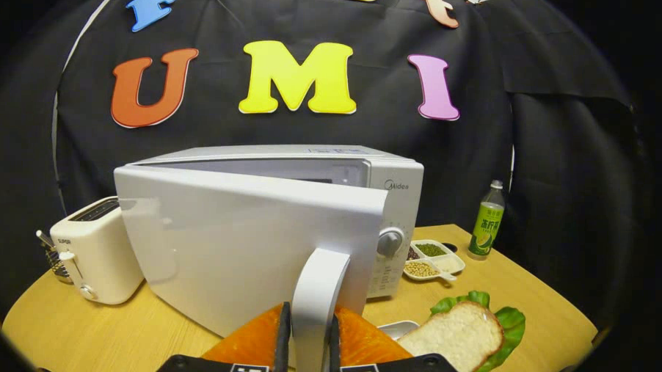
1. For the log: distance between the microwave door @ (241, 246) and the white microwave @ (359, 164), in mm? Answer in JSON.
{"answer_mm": 173}
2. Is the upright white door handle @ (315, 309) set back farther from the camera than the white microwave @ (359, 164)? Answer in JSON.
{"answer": false}
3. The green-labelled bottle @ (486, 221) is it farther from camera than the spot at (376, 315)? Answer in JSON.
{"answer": true}
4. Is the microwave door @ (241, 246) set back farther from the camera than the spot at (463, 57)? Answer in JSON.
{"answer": false}
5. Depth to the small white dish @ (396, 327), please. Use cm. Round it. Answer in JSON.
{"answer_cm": 23}
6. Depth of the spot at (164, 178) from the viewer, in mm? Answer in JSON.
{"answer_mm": 159}
